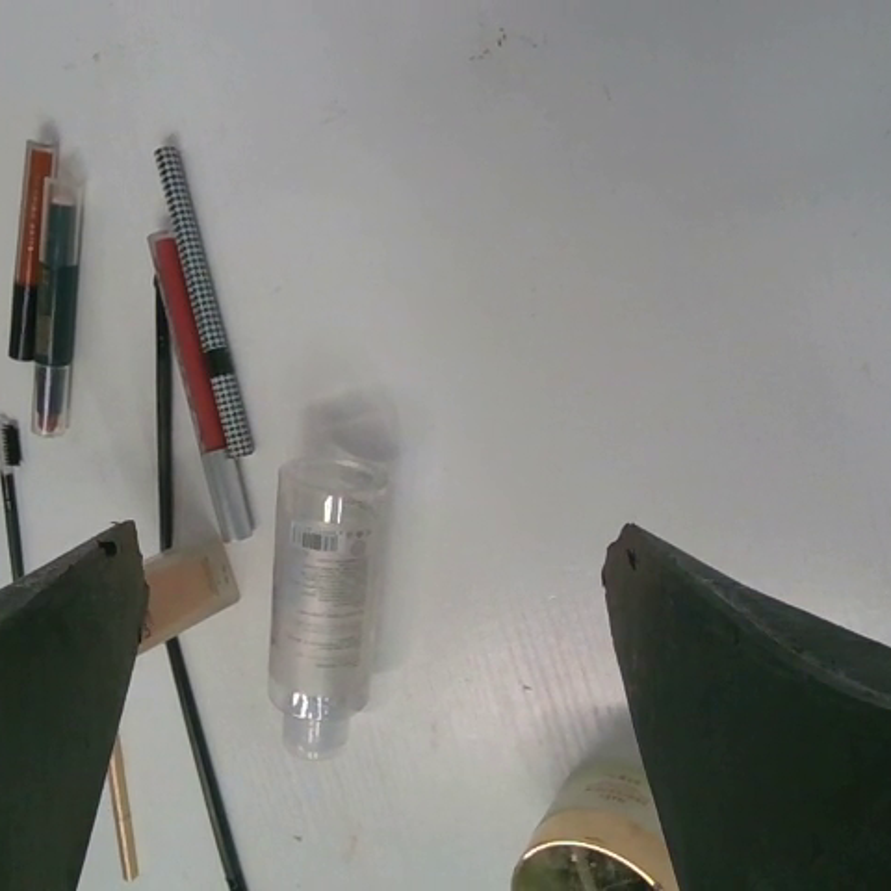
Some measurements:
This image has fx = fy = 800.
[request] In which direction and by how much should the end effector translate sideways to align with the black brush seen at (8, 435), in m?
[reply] 0.195 metres left.
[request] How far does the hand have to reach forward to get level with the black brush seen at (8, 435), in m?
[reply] 0.186 metres.
